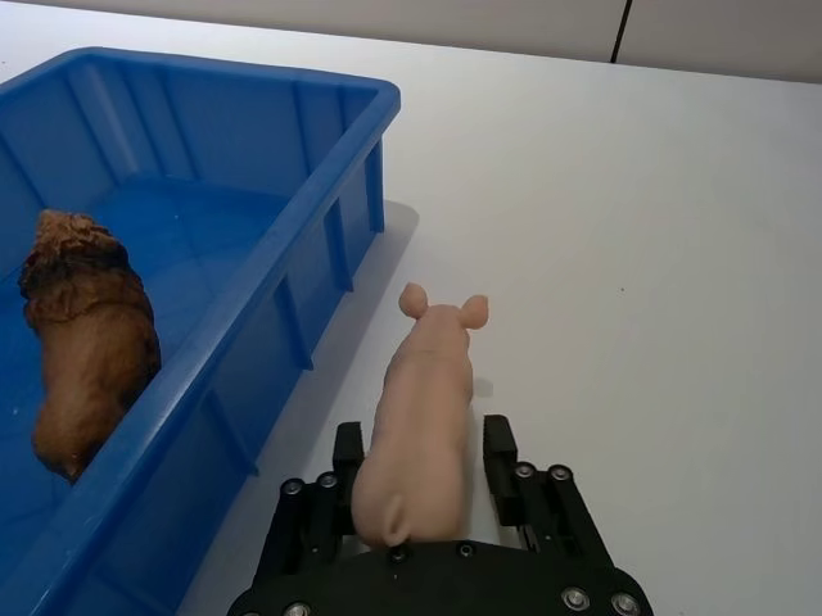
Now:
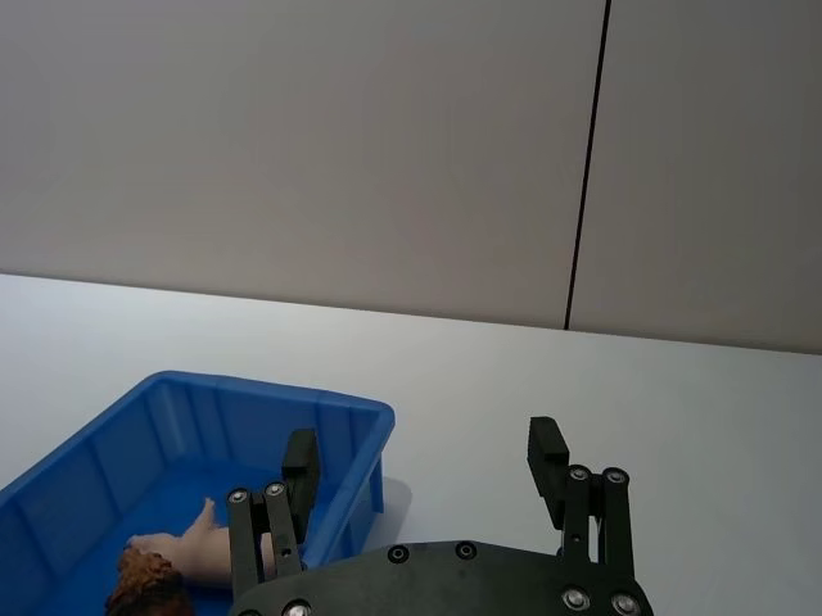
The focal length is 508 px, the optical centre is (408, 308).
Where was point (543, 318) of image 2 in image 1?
[585, 49]
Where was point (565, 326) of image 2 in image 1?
[612, 59]
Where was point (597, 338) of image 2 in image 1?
[652, 72]
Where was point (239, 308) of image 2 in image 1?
[206, 34]
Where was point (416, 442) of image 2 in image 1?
[425, 168]
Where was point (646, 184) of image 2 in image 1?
out of view
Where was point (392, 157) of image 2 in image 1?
out of view
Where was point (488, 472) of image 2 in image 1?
[513, 199]
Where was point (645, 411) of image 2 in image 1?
[708, 145]
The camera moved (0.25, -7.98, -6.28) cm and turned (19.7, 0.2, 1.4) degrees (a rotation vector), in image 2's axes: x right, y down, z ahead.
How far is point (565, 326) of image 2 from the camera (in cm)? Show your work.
Same point in image 1: (612, 59)
Lens distortion: small
With the camera's turn undone = (612, 59) rotated by (-19.7, -0.2, -1.4) degrees = (587, 247)
Parallax in y = 247 − 326 = -79 px
Pixels from centre = 247 − 308 = -61 px
Depth = (focal length × move down − pixels from centre × move ahead) / parallax = (508 × (-7.98) − (-61) × (-6.28)) / (-79) = (-4053.84 − 383.08) / (-79) = -4436.92 / (-79) = 56.2 cm
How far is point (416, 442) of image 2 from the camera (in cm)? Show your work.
Same point in image 1: (425, 168)
Lens distortion: small
With the camera's turn undone = (425, 168) rotated by (-19.7, -0.2, -1.4) degrees = (421, 346)
Parallax in y = 346 − 442 = -96 px
Pixels from centre = 346 − 308 = 38 px
Depth = (focal length × move down − pixels from centre × move ahead) / parallax = (508 × (-7.98) − 38 × (-6.28)) / (-96) = (-4053.84 − (-238.64)) / (-96) = -3815.2 / (-96) = 39.7 cm
